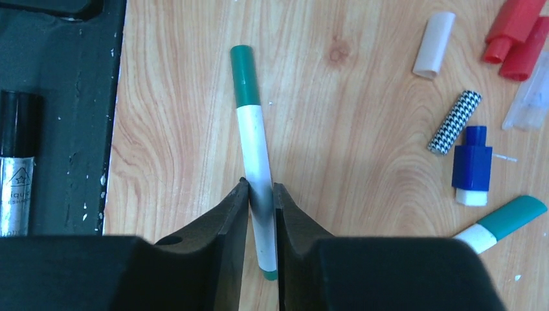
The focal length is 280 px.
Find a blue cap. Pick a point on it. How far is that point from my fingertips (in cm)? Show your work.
Where the fingertips would meet: pixel (260, 190), depth: about 14.9 cm
Blue cap: pixel (471, 153), depth: about 14.1 cm
Ahead = object depth - fingertip depth = 14.1 - 14.9 = -0.8 cm
Right of the fingertips: about 10.8 cm
Down from the fingertips: about -2.0 cm
Total distance = sqrt(ahead^2 + right^2 + down^2) = sqrt((-0.8)^2 + 10.8^2 + (-2.0)^2) = 11.0 cm
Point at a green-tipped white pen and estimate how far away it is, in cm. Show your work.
Position in the image: (245, 77)
Edges: (240, 45), (272, 280)
Span in pixels = sqrt((272 - 240)^2 + (280 - 45)^2) = 237 px
Physical span: about 12.7 cm
Distance from the camera = focal length * physical span / span in pixels = 280 * 12.7 / 237 = 15.0 cm
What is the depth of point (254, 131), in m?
0.14
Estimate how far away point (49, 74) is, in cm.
14.8
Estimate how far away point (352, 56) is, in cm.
14.8
